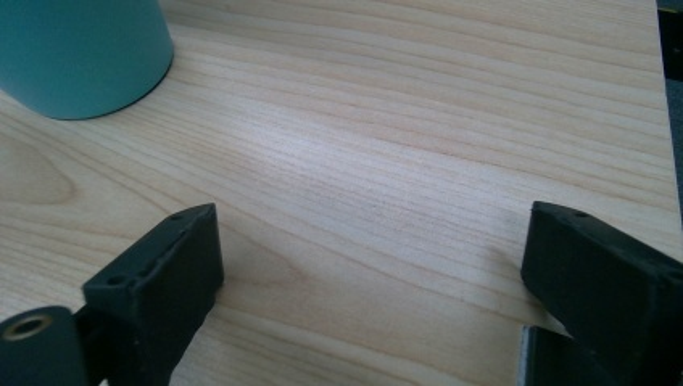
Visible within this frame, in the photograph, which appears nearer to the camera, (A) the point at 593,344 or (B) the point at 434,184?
(A) the point at 593,344

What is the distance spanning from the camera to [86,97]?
118 mm

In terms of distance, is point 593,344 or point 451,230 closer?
point 593,344

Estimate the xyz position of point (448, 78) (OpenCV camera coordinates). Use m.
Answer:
(0.042, -0.045, 0.136)

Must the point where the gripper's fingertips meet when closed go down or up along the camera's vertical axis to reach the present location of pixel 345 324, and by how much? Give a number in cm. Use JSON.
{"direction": "down", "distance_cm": 2.9}

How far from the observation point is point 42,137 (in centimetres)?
12.3

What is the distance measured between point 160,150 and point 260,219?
4.5 centimetres

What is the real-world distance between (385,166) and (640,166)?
86 mm

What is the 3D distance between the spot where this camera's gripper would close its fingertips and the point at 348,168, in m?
0.017

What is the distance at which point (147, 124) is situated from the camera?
12.5 centimetres

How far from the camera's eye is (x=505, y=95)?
0.132m

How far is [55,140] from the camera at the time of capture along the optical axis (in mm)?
122

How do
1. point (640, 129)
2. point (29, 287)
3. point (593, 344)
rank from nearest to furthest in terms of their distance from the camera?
point (593, 344) < point (29, 287) < point (640, 129)

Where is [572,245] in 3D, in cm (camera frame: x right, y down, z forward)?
(4.6, 1.1, 7.0)

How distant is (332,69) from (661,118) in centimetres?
12.2

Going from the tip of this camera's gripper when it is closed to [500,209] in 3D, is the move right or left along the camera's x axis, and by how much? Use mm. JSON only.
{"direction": "right", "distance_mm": 41}

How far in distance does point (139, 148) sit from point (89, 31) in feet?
0.123

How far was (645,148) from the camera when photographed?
120 mm

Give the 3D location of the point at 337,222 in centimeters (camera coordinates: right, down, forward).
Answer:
(-0.1, 0.9, 10.7)

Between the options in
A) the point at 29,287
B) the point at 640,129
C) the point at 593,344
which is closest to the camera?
the point at 593,344

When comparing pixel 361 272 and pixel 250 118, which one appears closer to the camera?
pixel 361 272

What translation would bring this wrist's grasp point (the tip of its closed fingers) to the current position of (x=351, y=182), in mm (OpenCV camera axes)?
(-5, -10, 2)

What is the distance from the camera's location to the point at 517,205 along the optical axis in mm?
110

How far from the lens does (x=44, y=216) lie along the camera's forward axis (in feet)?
0.354

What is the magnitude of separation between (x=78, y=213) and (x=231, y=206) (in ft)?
0.157

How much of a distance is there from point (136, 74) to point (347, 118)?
76mm

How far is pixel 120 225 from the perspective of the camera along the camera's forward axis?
0.349 feet
